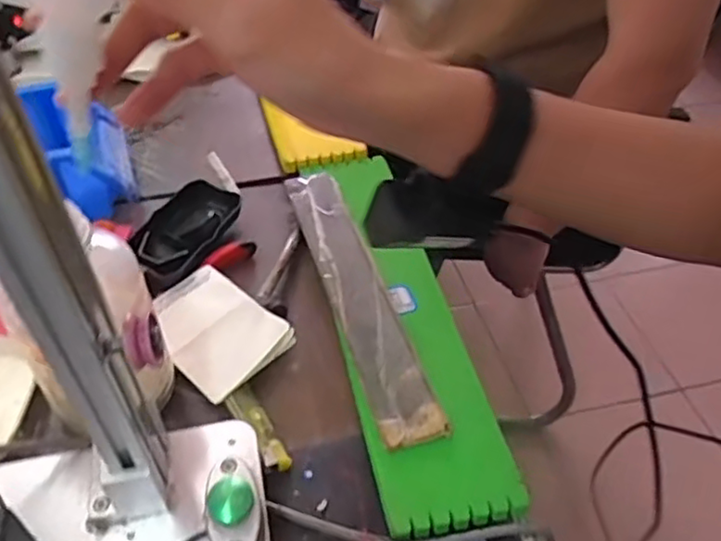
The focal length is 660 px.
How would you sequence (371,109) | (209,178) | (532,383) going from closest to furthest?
(371,109) → (209,178) → (532,383)

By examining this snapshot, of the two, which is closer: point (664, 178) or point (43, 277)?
point (43, 277)

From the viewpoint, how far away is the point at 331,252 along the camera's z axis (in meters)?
0.51

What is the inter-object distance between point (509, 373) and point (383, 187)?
0.94m

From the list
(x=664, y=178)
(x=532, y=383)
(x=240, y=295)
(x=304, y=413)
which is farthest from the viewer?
(x=532, y=383)

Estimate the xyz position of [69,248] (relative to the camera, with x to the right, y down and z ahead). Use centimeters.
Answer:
(-11.4, -0.9, 25.8)

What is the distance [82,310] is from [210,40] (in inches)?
4.65

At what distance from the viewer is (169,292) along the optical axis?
489mm

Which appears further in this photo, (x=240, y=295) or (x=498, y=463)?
(x=240, y=295)

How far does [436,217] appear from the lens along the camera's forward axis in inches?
12.94

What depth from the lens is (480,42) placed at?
784 mm

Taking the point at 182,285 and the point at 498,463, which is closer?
the point at 498,463

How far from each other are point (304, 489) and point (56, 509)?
13.8 cm

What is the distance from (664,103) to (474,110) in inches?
17.85

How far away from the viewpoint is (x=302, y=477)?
0.40 meters

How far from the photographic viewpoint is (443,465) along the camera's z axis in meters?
0.39

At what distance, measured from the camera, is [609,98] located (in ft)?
2.10

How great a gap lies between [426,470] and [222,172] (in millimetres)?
342

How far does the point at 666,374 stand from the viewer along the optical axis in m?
1.25

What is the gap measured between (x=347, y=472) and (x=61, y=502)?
0.16 m

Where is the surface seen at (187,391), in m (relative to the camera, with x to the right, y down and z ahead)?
(-0.115, 0.080, 0.437)

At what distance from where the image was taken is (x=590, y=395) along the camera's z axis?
1172 mm

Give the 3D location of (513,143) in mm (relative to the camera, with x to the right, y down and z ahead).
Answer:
(72, -59, 307)
